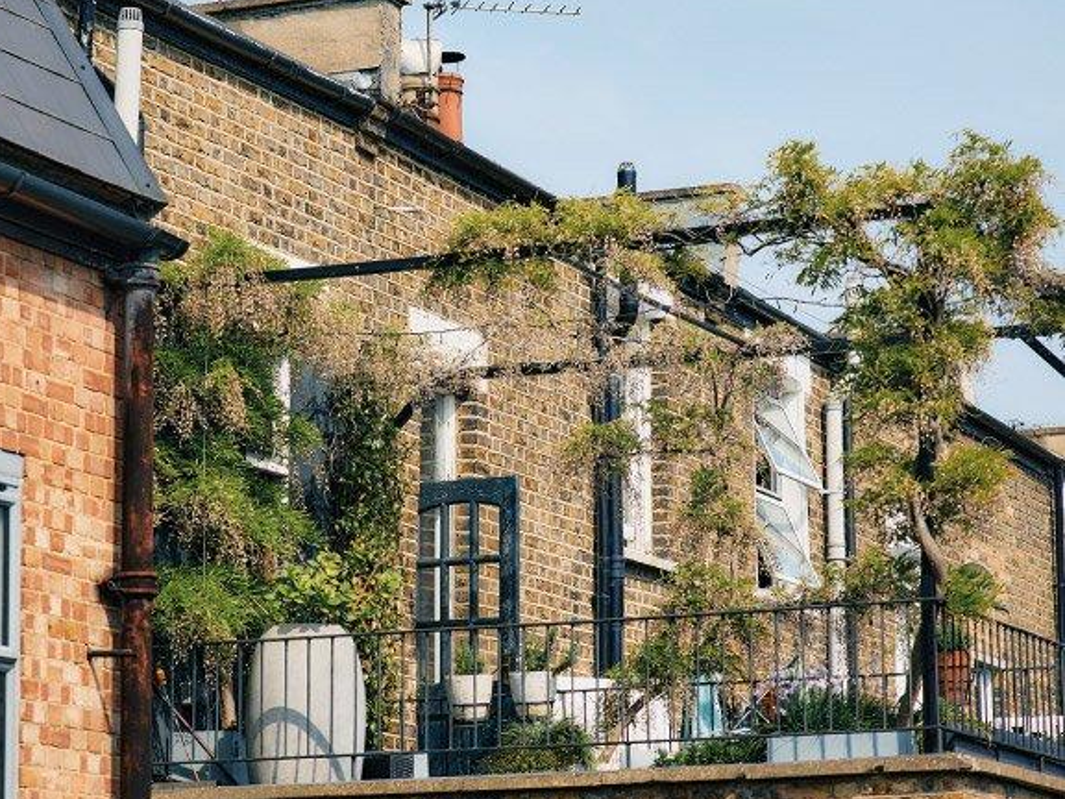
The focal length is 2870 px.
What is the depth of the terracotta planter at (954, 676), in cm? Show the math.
Opposite edges: (956, 646), (955, 706)
Actual size ≈ 34.7 cm
Size in the image = sqrt((956 - 955)^2 + (706 - 646)^2) = 60 px
Distance from the camera = focal length * actual size / size in the image = 2870 * 34.7 / 60 = 1659.8 cm
